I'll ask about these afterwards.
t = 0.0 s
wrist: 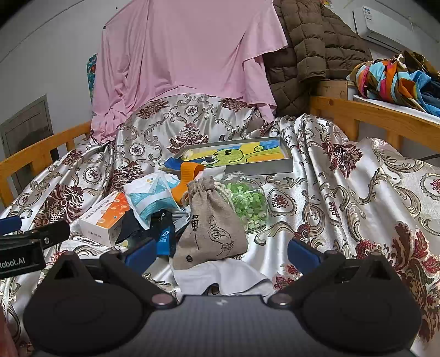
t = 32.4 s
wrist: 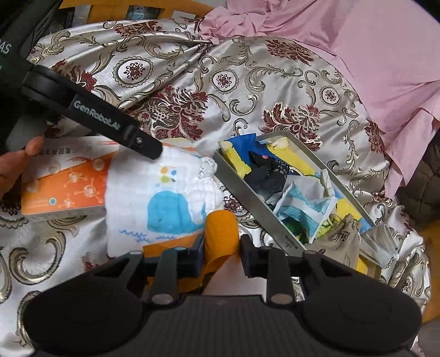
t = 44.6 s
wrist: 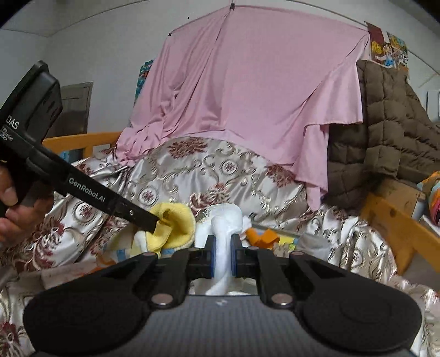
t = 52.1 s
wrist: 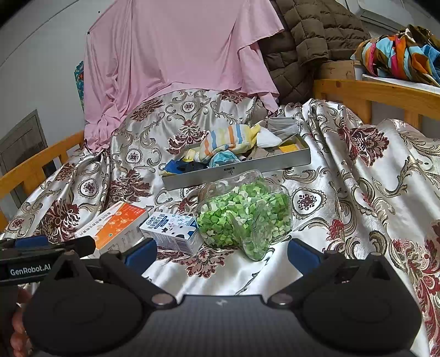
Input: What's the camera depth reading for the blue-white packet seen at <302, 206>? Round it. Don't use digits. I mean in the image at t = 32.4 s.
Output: twenty-six centimetres
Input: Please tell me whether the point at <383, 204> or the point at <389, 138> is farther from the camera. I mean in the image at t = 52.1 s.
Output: the point at <389, 138>
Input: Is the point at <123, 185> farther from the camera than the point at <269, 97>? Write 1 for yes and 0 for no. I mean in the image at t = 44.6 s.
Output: 0
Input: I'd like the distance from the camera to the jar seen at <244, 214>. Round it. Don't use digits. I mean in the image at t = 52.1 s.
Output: twenty-seven centimetres
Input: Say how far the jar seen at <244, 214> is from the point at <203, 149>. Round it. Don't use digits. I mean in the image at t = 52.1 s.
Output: twenty-seven centimetres
